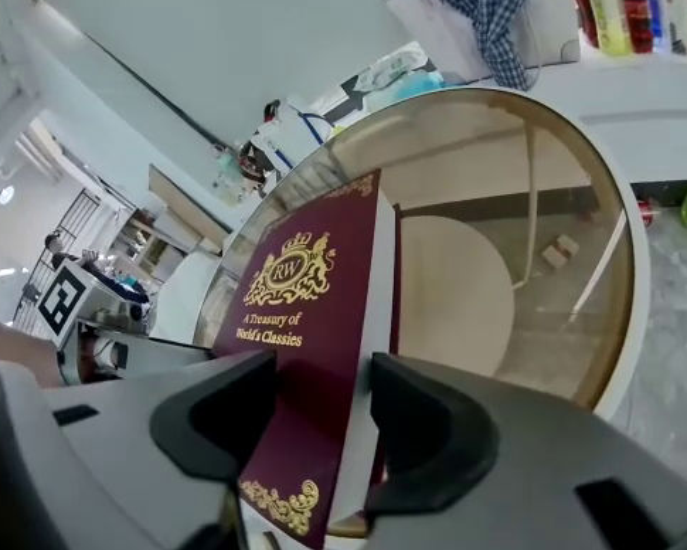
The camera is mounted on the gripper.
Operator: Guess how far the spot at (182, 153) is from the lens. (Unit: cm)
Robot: about 92.0 cm
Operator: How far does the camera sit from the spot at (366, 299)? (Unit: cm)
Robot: about 10.7 cm
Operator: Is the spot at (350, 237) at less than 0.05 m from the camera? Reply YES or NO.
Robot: NO
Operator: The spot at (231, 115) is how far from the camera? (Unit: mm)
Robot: about 790 mm
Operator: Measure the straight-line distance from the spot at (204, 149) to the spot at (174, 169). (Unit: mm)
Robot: about 218 mm
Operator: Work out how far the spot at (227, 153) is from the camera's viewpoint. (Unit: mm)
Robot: about 1001 mm
